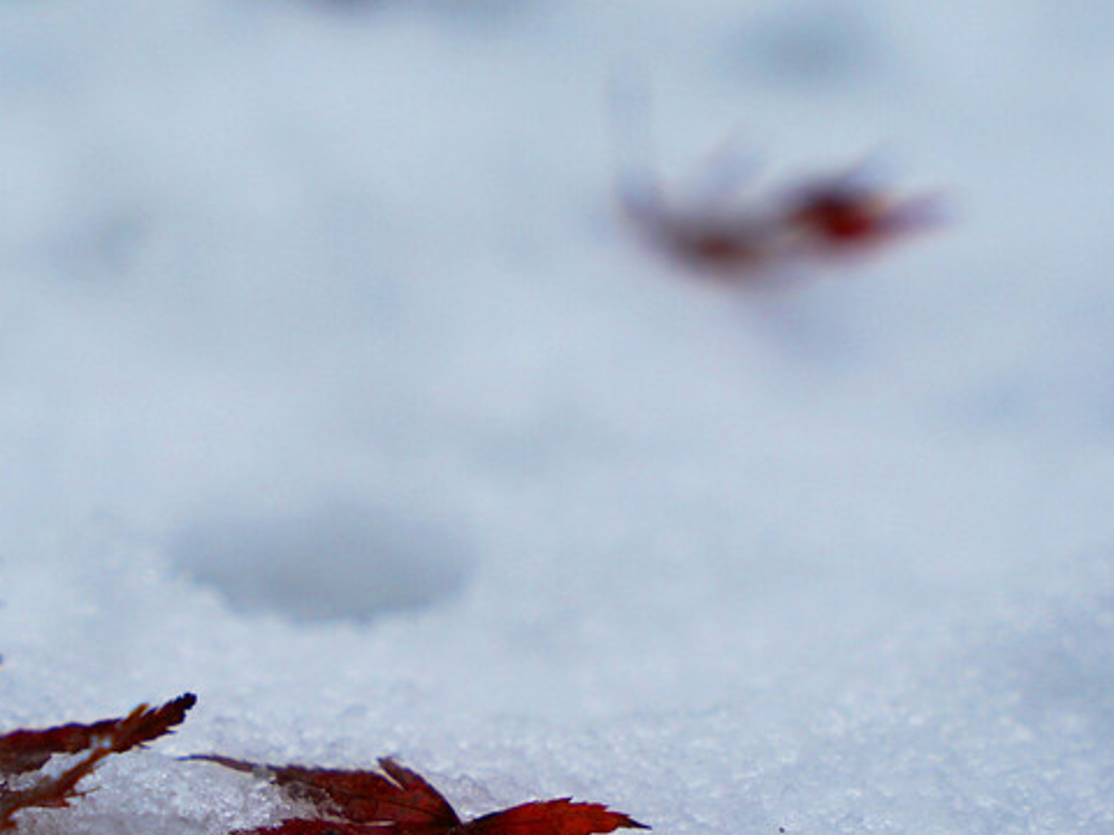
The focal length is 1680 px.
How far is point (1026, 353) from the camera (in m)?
0.297
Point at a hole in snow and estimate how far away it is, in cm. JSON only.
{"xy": [326, 557], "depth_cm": 23.3}
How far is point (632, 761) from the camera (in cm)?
17.5
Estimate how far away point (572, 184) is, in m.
0.329
